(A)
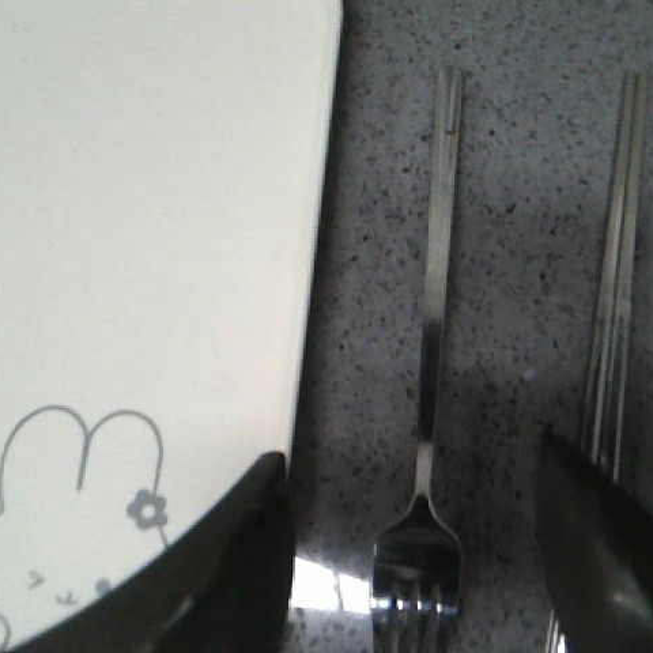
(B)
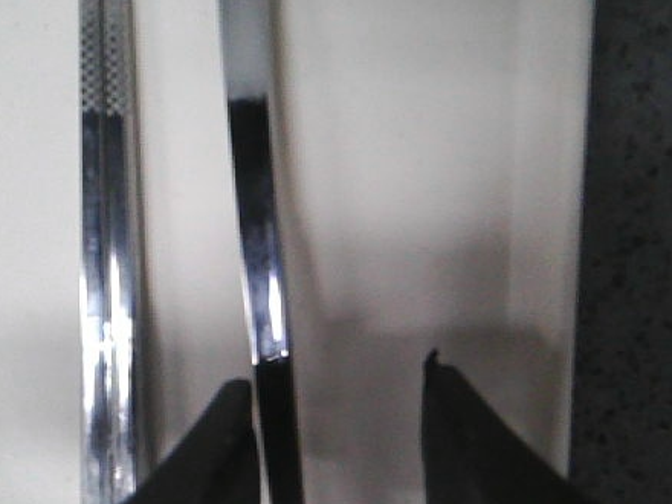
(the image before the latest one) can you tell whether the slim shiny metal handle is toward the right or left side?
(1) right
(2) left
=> 1
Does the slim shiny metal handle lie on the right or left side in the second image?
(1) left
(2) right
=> 1
